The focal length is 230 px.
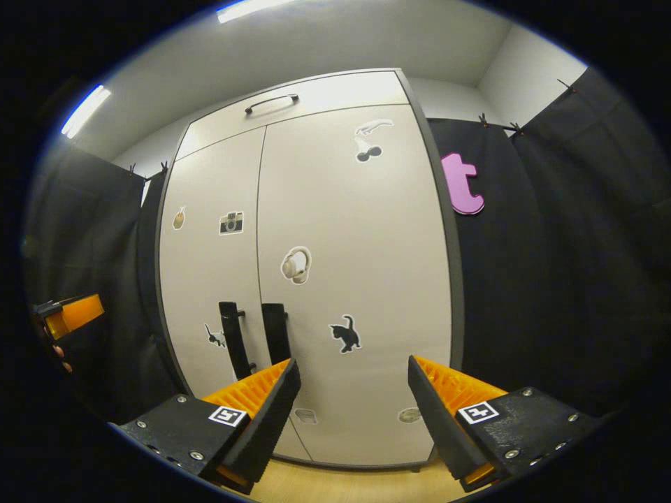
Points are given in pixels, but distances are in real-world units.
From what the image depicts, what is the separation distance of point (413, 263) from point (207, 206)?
0.361 meters

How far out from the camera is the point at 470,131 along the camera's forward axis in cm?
76.2

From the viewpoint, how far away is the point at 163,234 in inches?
15.06

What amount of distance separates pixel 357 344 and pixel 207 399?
224mm

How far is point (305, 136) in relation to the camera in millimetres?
323

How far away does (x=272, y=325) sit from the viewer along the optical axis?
26.2 cm

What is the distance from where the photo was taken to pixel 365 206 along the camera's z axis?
11.32 inches

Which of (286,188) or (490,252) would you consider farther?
(490,252)

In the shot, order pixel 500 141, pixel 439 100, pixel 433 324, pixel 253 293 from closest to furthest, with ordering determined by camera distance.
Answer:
1. pixel 433 324
2. pixel 253 293
3. pixel 500 141
4. pixel 439 100

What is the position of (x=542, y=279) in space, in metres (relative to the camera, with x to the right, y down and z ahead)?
(0.791, 0.119, 0.578)

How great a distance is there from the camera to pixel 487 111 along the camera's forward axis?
3.758 feet

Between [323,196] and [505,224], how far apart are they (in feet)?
2.418

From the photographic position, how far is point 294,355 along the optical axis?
11.31 inches

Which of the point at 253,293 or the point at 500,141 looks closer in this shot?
the point at 253,293

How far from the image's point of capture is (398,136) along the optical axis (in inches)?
11.43

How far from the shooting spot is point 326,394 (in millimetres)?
271

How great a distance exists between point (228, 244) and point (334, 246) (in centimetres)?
17.4

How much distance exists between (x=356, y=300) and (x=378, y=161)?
0.221 metres

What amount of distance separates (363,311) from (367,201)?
16.3cm

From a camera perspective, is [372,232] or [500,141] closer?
[372,232]

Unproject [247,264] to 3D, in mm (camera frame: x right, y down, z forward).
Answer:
(-133, 21, 317)

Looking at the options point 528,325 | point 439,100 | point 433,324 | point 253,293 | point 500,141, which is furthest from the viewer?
point 439,100

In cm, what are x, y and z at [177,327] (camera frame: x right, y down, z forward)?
(-32.4, 17.0, 34.2)
